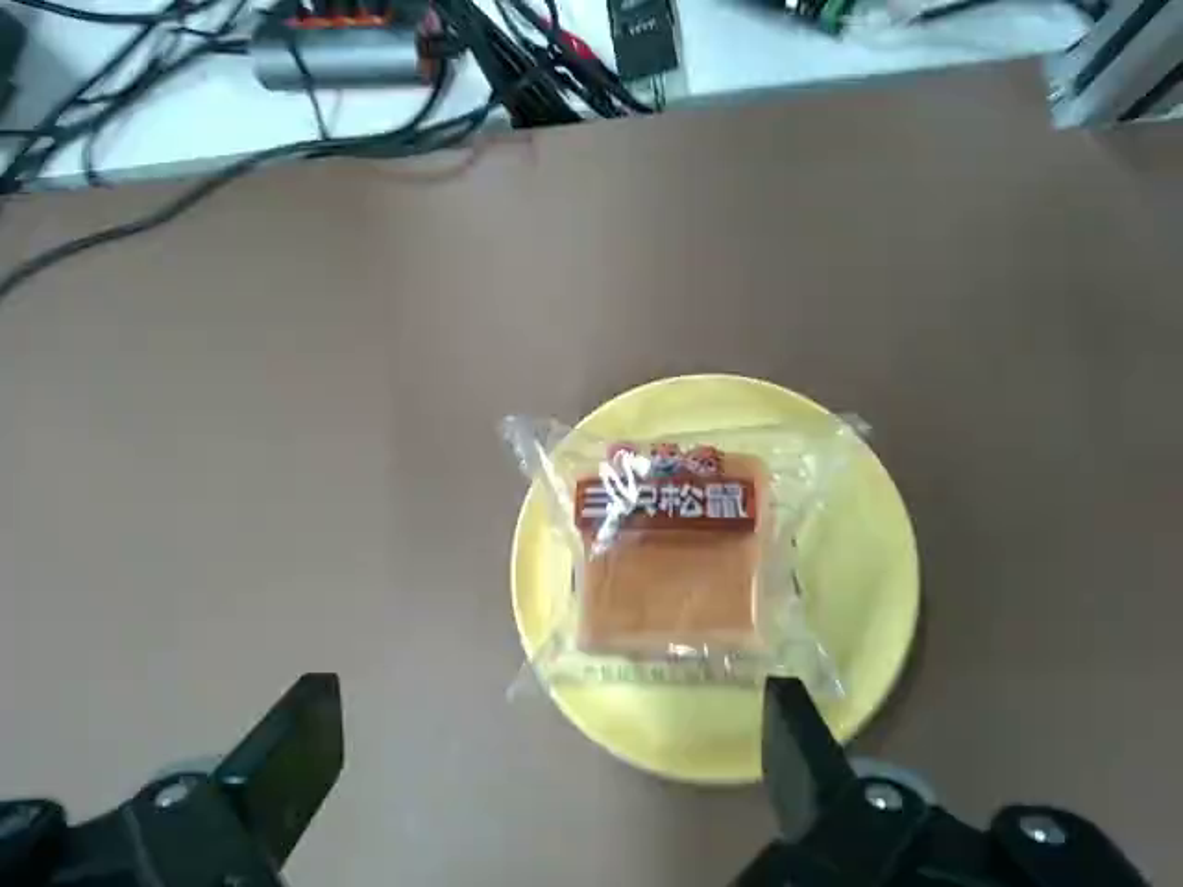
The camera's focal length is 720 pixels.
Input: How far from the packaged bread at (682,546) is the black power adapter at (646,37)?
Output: Approximately 28.6cm.
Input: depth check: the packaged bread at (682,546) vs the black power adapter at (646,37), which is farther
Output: The black power adapter.
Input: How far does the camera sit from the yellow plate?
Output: Approximately 33.7cm.
